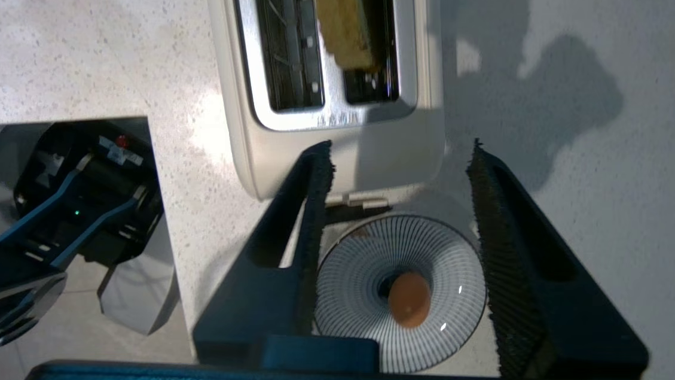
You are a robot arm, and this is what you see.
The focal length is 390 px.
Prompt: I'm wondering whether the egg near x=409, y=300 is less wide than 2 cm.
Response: nope

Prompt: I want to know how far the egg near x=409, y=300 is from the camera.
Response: That's 36.6 cm.

